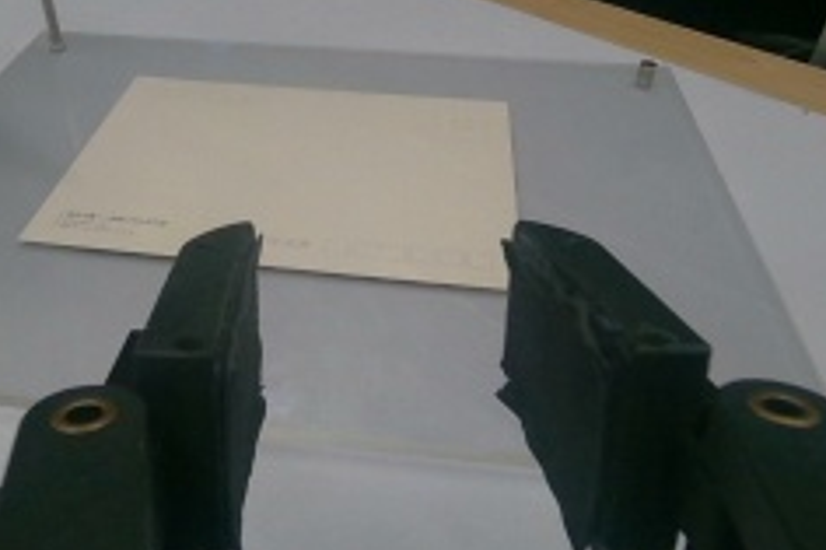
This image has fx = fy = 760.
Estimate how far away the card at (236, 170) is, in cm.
31.9
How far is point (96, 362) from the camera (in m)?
0.237
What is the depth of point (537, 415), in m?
0.089
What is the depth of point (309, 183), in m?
0.314
